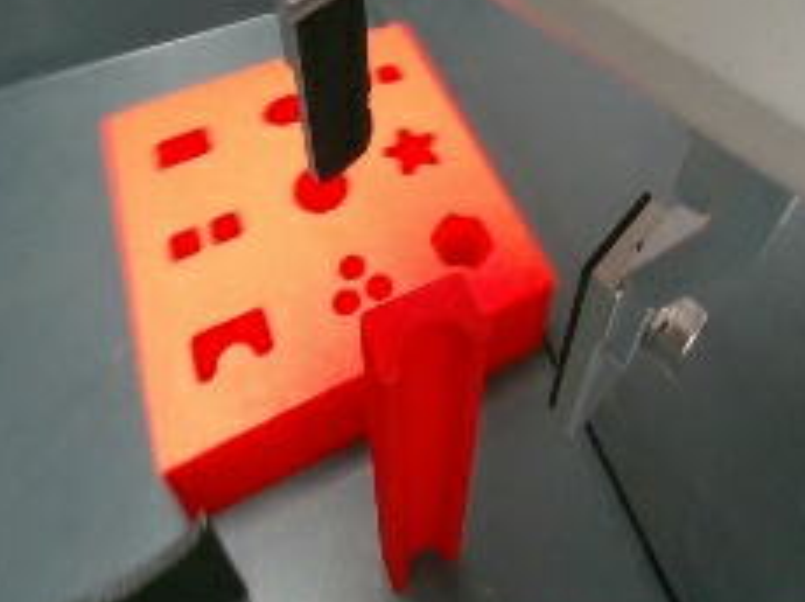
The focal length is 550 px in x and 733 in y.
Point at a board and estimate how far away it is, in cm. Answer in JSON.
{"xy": [243, 250], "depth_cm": 32.5}
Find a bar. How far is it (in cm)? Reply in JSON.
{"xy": [425, 425], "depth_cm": 21.7}
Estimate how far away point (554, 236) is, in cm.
35.8
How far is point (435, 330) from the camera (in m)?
0.181
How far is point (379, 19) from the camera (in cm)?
51.8
